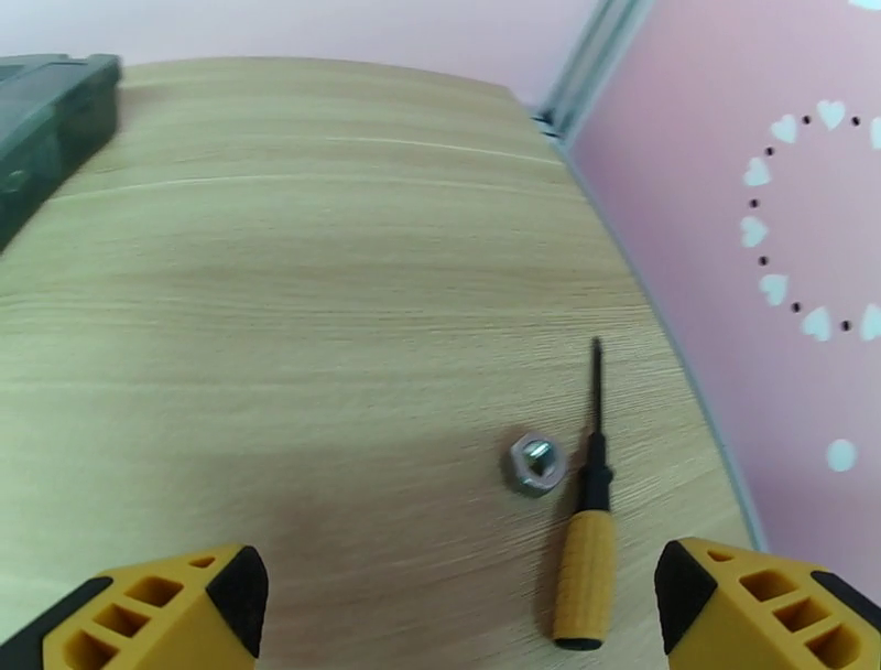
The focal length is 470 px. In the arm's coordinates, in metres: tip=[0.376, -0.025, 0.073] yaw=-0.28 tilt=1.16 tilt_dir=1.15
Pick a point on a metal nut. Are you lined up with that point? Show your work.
Metal nut: at (536, 464)
Spot straight below the gripper: (402, 605)
Error right in the picture ≈ 0.052 m
Error up in the picture ≈ 0.059 m
Picture right, in the arm's axes = (cos(yaw), sin(yaw)) = (cos(-0.28), sin(-0.28)) = (0.961, -0.276)
Picture up, in the arm's axes = (-sin(yaw), cos(yaw)) = (0.276, 0.961)
Move = error right * picture right + error up * picture up = 0.052 * (0.961, -0.276) + 0.059 * (0.276, 0.961) = (0.066, 0.042) m
New position = tip + move = (0.376, -0.025) + (0.066, 0.042) = (0.442, 0.017) m
Length of the move = sqrt(0.066^2 + 0.042^2) = 0.078 m
Lined up (within 0.02 m)? 0.078 >= 0.02, so no
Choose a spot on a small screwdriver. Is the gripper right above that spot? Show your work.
Small screwdriver: at (584, 517)
Spot straight below the gripper: (402, 605)
Error right in the picture ≈ 0.066 m
Error up in the picture ≈ 0.034 m
Picture right, in the arm's axes = (cos(yaw), sin(yaw)) = (cos(-0.28), sin(-0.28)) = (0.961, -0.276)
Picture up, in the arm's axes = (-sin(yaw), cos(yaw)) = (0.276, 0.961)
Move = error right * picture right + error up * picture up = 0.066 * (0.961, -0.276) + 0.034 * (0.276, 0.961) = (0.073, 0.014) m
New position = tip + move = (0.376, -0.025) + (0.073, 0.014) = (0.449, -0.011) m
Length of the move = sqrt(0.073^2 + 0.014^2) = 0.074 m
Lined up (within 0.02 m)? 0.074 >= 0.02, so no
